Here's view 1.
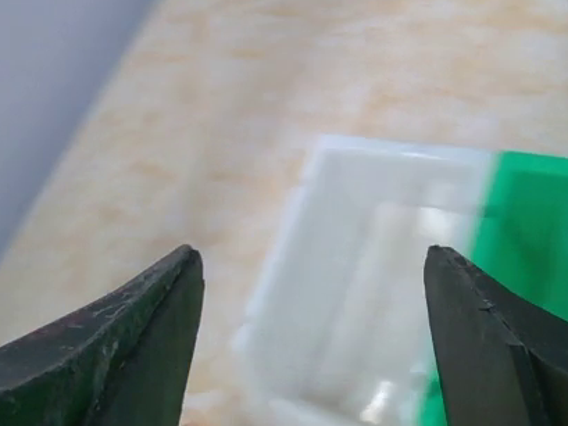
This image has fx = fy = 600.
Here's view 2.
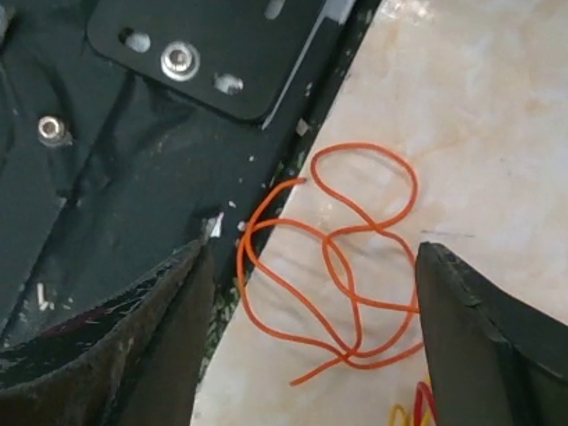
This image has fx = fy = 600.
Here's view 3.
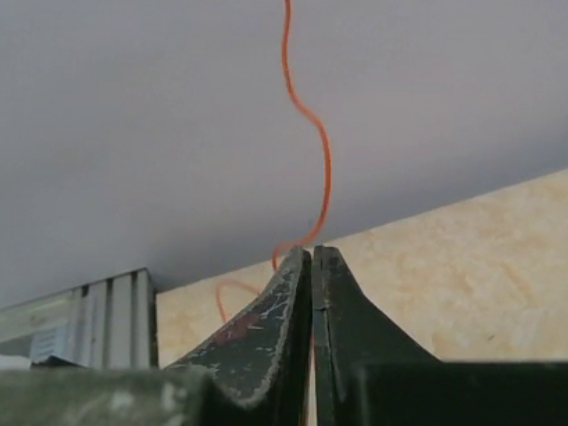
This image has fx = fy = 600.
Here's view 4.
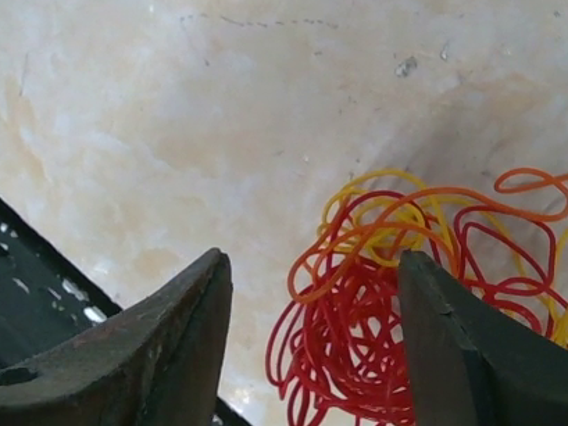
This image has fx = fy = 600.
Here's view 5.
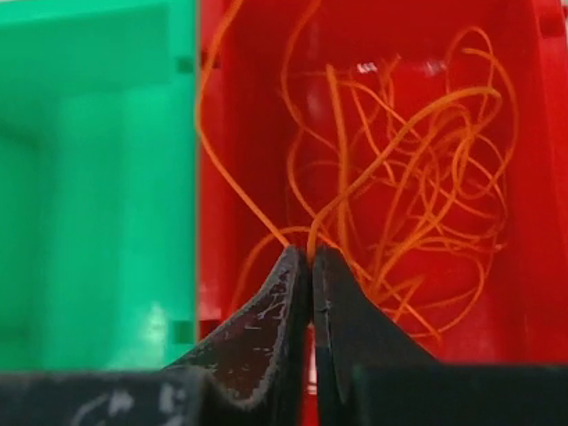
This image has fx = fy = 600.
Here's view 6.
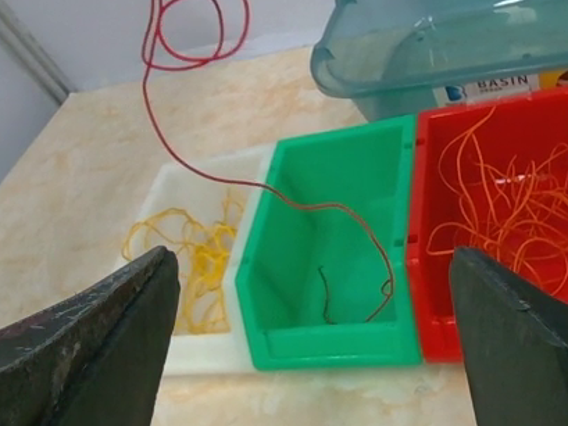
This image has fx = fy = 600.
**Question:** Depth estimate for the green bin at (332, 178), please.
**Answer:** Approx. 502 millimeters

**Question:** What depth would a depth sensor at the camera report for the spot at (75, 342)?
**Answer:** Approx. 92 millimeters

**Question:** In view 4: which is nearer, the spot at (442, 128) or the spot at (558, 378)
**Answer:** The spot at (558, 378)

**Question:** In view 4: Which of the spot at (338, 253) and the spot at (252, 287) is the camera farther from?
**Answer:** The spot at (252, 287)

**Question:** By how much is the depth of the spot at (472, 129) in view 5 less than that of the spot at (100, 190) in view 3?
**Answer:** 459 millimeters

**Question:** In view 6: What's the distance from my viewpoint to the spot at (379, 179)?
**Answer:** Approx. 494 millimeters

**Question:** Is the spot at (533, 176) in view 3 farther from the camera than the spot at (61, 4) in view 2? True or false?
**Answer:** True

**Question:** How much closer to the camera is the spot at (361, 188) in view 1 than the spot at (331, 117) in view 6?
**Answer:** 231 millimeters

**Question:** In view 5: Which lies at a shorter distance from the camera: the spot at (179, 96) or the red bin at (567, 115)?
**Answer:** The red bin at (567, 115)

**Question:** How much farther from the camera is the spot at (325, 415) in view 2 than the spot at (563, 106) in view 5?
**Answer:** 49 millimeters

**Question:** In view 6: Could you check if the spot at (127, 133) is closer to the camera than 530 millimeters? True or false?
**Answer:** False

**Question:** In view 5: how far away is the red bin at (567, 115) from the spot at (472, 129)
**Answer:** Approx. 63 millimeters

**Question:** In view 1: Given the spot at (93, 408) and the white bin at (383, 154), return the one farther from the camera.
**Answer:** The white bin at (383, 154)

